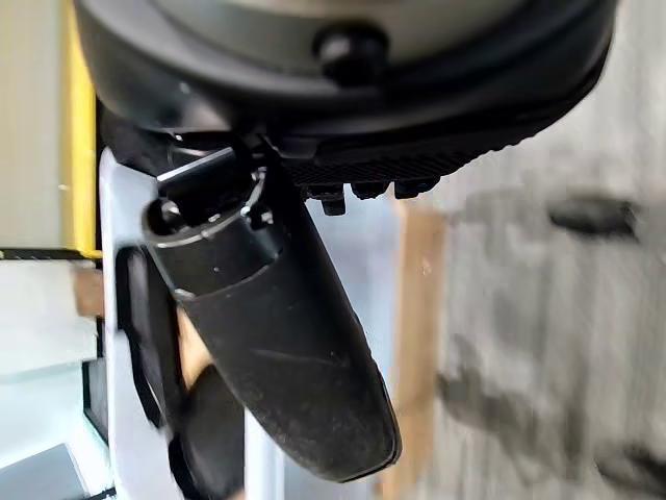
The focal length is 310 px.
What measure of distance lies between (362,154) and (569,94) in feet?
0.12

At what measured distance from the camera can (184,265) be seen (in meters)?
0.06

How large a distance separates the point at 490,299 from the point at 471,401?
213 millimetres

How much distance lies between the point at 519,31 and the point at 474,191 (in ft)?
2.17

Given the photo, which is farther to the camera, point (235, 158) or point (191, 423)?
point (191, 423)

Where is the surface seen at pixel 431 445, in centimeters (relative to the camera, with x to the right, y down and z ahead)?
(22.2, 40.8, 68.9)

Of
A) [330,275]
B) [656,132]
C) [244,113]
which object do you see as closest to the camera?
[244,113]

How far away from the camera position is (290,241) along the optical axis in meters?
0.07

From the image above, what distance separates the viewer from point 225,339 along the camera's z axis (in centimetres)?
7.0

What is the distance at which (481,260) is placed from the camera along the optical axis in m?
0.63

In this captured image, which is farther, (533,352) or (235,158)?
(533,352)

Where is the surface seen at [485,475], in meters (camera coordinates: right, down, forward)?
(0.306, 0.426, 0.616)

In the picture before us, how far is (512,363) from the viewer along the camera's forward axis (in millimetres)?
592

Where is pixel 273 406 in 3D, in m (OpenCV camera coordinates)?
(-0.014, 0.036, 0.078)

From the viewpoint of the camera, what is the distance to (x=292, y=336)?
0.07 metres

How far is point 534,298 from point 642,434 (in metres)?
0.25

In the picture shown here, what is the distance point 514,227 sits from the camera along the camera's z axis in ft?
1.94

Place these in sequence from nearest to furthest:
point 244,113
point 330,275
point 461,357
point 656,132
1. point 244,113
2. point 330,275
3. point 656,132
4. point 461,357

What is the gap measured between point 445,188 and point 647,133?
318 mm

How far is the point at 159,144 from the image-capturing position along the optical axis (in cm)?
5.9

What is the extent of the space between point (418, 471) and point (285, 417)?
0.75 meters

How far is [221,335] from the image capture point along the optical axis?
2.73 inches

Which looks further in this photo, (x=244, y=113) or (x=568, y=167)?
(x=568, y=167)
